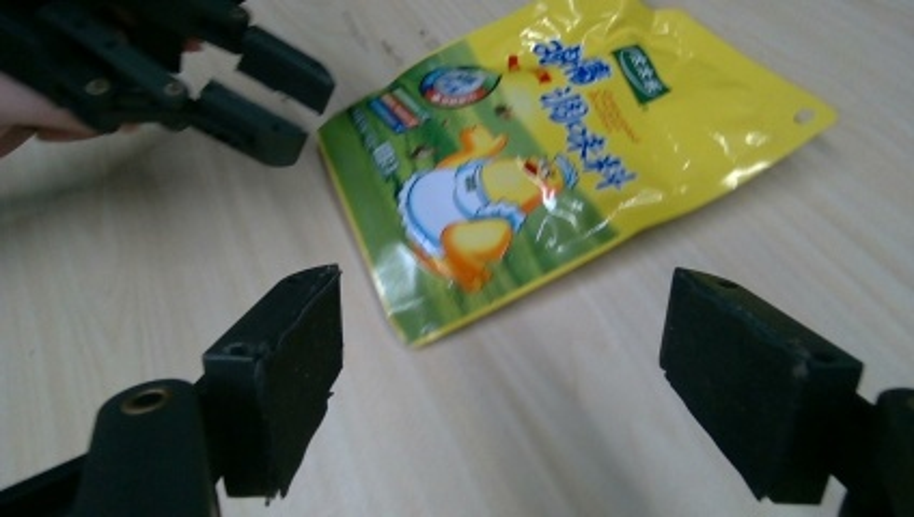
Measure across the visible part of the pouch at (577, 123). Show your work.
Physical size ≈ 20.6 cm
Opposite edges: (357, 236), (730, 46)
Size in pixels = sqrt((730 - 357)^2 + (236 - 46)^2) = 419 px
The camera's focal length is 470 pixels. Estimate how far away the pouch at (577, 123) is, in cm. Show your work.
Distance = focal length * physical size / size in pixels = 470 * 20.6 / 419 = 23.1 cm
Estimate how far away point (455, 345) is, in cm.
19.7
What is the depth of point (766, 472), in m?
0.07
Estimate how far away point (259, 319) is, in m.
0.07
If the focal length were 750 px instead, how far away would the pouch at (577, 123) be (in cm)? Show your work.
Distance = focal length * physical size / size in pixels = 750 * 20.6 / 419 = 36.9 cm
